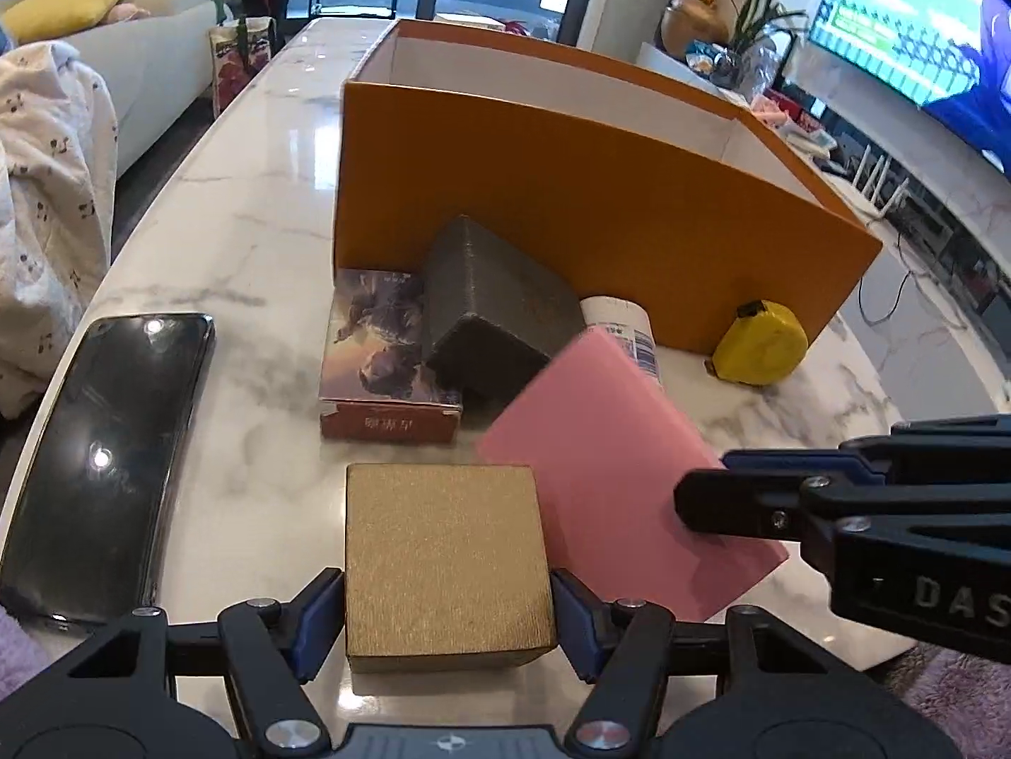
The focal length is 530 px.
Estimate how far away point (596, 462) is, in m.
0.18
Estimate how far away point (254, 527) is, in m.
0.19
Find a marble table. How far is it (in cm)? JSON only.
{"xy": [249, 351], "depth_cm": 24.1}
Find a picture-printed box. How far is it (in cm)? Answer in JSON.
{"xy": [380, 351], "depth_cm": 21.8}
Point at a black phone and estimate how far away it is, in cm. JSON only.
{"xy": [108, 464], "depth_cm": 18.5}
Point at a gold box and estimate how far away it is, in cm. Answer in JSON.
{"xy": [447, 563], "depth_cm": 14.0}
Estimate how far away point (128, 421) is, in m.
0.20
